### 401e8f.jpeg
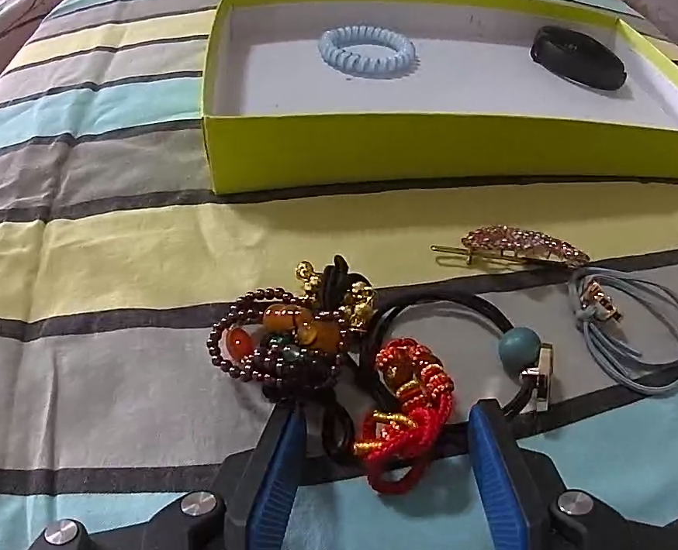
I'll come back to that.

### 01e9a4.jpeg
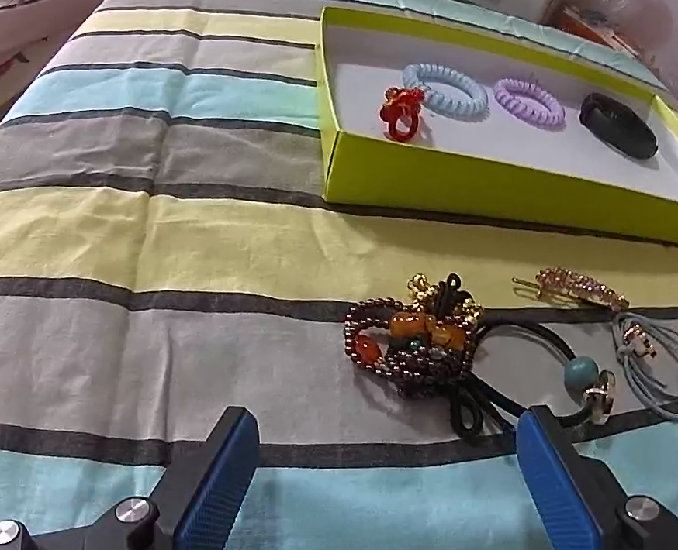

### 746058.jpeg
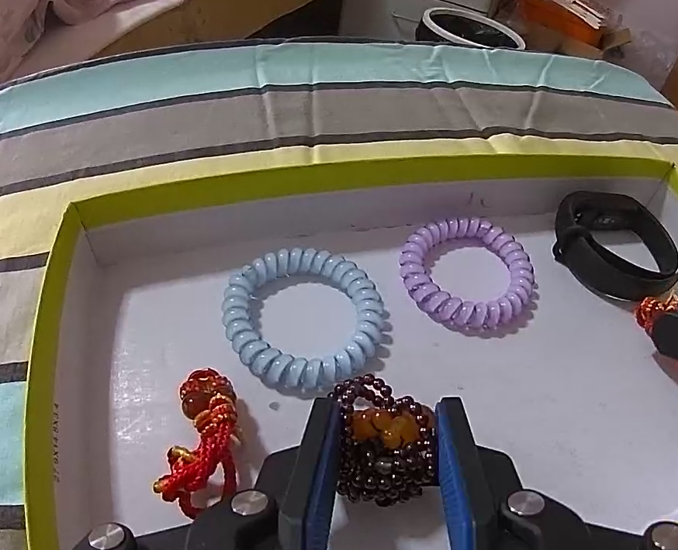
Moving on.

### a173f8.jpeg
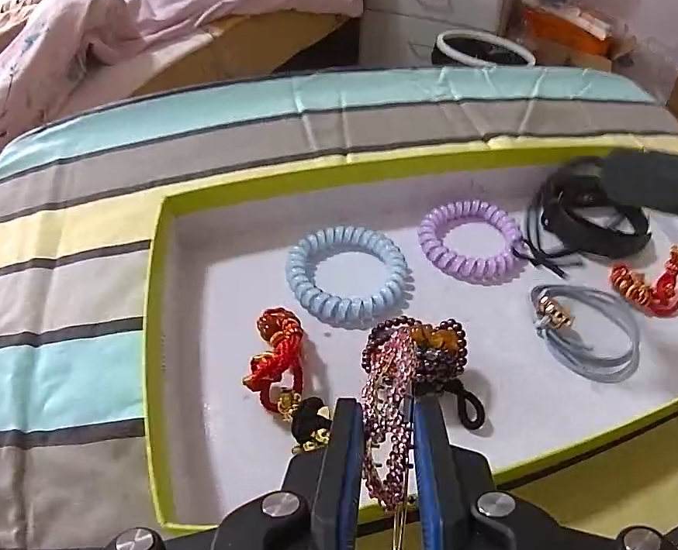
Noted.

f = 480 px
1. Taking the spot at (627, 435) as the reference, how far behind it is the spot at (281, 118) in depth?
15.1 centimetres, approximately.
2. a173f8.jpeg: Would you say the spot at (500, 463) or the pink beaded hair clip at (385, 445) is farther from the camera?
The spot at (500, 463) is farther.
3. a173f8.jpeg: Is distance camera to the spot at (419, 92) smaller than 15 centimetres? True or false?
False
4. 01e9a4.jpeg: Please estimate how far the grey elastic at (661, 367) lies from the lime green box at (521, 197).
The distance is about 10.1 centimetres.
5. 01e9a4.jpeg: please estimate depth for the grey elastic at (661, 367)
Somewhere near 17.3 centimetres.
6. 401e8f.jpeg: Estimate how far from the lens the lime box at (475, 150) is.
About 17.4 centimetres from the camera.
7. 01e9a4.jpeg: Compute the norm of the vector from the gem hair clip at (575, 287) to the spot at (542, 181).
Around 4.8 centimetres.
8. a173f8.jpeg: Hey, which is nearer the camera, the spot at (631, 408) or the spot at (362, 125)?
It looks like the spot at (631, 408) is nearer.
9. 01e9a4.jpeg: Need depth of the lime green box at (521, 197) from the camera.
About 19.6 centimetres from the camera.
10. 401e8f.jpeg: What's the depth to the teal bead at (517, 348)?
About 13.1 centimetres.
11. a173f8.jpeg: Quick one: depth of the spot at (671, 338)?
Depth: 18.7 centimetres.
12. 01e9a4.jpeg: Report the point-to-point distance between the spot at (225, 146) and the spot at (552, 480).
About 18.0 centimetres.
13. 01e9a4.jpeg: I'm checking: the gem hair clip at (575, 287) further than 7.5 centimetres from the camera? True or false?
True
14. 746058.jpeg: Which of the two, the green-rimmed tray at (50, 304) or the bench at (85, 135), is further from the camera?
It's the bench.
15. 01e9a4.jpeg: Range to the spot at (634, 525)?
It's roughly 6.2 centimetres from the lens.
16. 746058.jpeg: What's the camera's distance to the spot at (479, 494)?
I'd say 7.3 centimetres.
